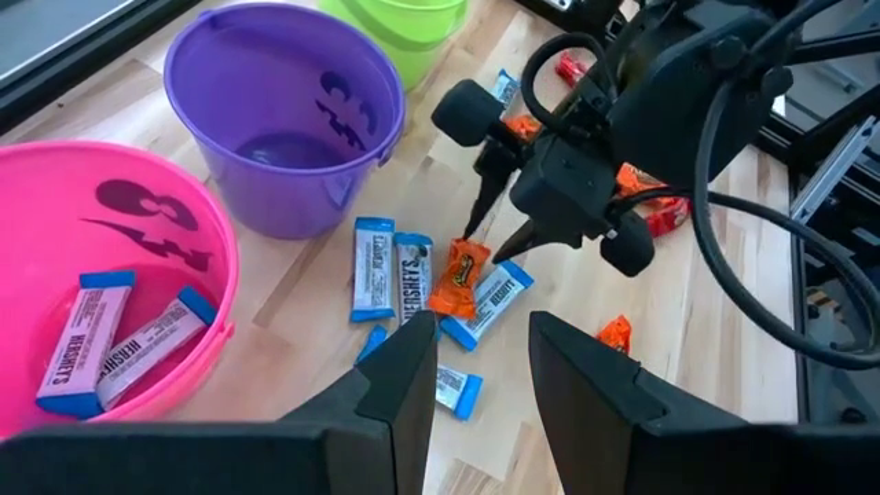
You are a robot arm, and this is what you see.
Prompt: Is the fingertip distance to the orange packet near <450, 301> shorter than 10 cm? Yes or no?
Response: No.

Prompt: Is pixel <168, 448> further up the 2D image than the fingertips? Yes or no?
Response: No.

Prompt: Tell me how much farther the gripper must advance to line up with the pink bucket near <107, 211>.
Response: 16.0 cm.

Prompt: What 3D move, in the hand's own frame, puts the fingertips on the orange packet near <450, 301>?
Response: 0.6 cm to the left; 10.4 cm down; 22.5 cm forward.

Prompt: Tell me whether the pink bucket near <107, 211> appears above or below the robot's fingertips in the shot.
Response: Above.

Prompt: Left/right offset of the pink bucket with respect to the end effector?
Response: 21.2 cm to the left.

